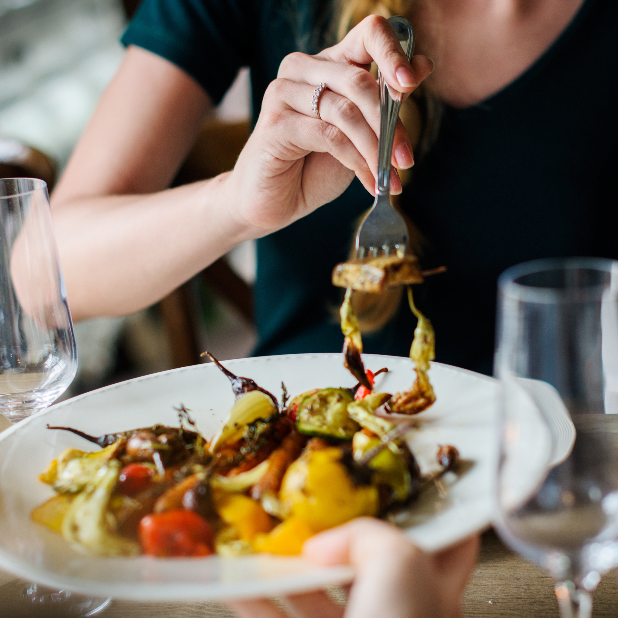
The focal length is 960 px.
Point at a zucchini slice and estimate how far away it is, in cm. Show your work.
Position in the image: (327, 414)
Endpoints: (296, 414), (358, 423)
Span in the image = sqrt((358 - 296)^2 + (423 - 414)^2) = 63 px
Physical span: about 3.9 cm
Distance from the camera = focal length * physical span / span in the image = 960 * 3.9 / 63 = 59.4 cm
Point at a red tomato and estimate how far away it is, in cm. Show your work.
Position in the image: (175, 534)
Endpoints: (137, 531), (214, 537)
Span in the image = sqrt((214 - 137)^2 + (537 - 531)^2) = 77 px
Physical span: about 4.1 cm
Distance from the camera = focal length * physical span / span in the image = 960 * 4.1 / 77 = 51.1 cm
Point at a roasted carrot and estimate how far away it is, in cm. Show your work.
Position in the image: (278, 465)
Endpoints: (256, 499), (300, 434)
Span in the image = sqrt((300 - 256)^2 + (499 - 434)^2) = 78 px
Physical span: about 4.6 cm
Distance from the camera = focal length * physical span / span in the image = 960 * 4.6 / 78 = 56.6 cm
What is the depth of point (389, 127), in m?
0.637
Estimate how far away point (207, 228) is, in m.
0.823
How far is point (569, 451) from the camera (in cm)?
45.4
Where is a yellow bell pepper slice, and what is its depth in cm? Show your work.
Position in the image: (284, 538)
Endpoints: (253, 548), (311, 529)
Span in the image = sqrt((311 - 253)^2 + (548 - 529)^2) = 61 px
Physical span: about 3.2 cm
Distance from the camera = focal length * physical span / span in the image = 960 * 3.2 / 61 = 50.4 cm
